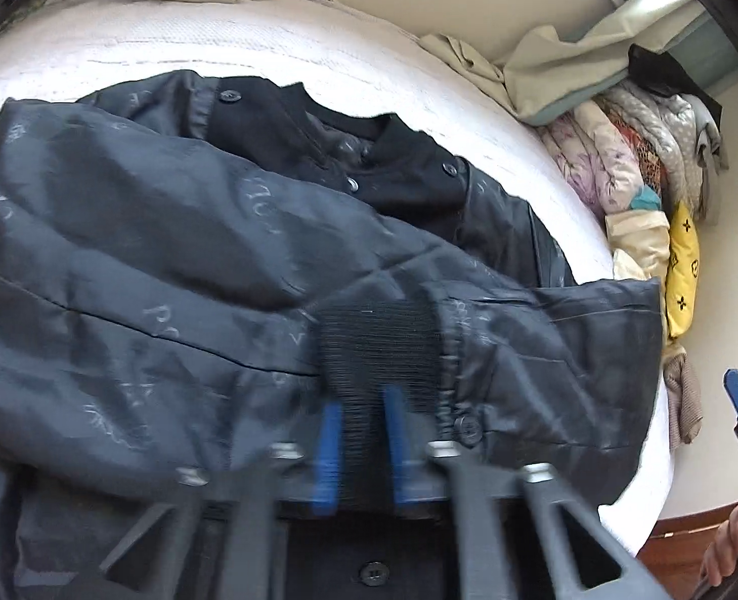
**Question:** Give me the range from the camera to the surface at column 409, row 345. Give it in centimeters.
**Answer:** ~12.3 cm

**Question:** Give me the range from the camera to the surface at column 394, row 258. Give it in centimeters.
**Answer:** ~16.2 cm

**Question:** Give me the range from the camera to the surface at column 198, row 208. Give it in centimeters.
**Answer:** ~11.4 cm

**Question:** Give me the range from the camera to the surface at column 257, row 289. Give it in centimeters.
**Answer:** ~12.3 cm

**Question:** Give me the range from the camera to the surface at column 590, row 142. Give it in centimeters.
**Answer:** ~49.4 cm

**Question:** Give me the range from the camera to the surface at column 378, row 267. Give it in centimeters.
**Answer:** ~15.3 cm

